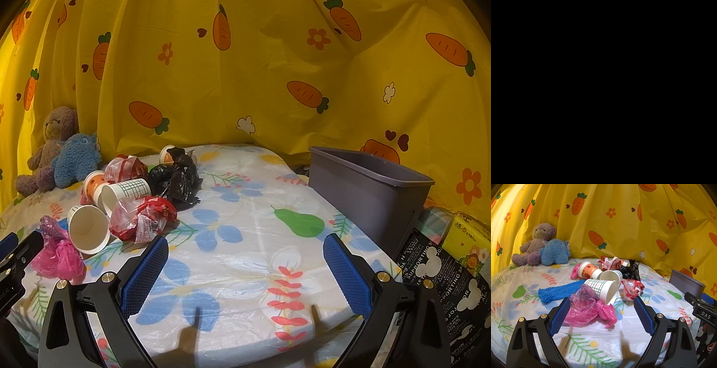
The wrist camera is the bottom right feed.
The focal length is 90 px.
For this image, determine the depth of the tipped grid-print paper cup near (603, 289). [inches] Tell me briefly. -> That's 8 in.
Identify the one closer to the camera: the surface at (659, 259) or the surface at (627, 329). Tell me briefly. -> Looks like the surface at (627, 329).
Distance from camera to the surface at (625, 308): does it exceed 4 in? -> Yes.
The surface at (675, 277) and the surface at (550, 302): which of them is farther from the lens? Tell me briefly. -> The surface at (675, 277), it's more distant.
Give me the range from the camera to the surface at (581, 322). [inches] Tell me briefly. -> It's about 6 in away.
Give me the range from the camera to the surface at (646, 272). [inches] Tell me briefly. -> The surface at (646, 272) sits about 19 in away.
